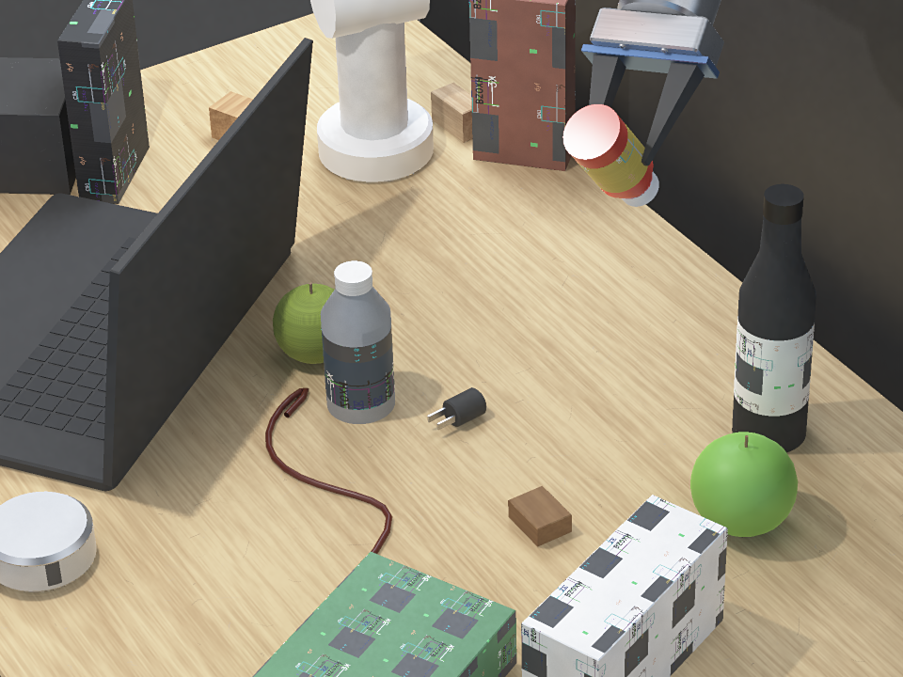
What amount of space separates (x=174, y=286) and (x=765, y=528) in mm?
498

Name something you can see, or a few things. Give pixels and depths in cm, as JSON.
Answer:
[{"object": "bottle", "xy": [357, 348], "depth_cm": 205.7}]

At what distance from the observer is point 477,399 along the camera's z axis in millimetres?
2093

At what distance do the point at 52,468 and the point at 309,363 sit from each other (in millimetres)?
242

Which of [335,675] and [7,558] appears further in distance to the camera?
[7,558]

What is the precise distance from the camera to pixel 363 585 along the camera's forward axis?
1.870 m

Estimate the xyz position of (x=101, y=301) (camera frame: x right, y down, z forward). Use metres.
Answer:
(-0.304, -0.032, 2.227)

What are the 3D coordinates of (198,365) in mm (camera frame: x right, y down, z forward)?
(-211, 22, 2148)

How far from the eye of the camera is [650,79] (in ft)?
7.765

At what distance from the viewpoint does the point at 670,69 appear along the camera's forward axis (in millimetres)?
1833

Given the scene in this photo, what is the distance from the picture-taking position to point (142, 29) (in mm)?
3991

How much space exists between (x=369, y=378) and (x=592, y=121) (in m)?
0.373

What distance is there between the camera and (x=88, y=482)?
204.3 cm

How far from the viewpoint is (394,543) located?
1987 millimetres

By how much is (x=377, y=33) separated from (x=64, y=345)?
40.7 cm

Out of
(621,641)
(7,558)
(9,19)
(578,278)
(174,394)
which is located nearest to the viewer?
(621,641)

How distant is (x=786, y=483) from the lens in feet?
6.382

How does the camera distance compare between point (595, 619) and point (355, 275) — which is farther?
point (355, 275)
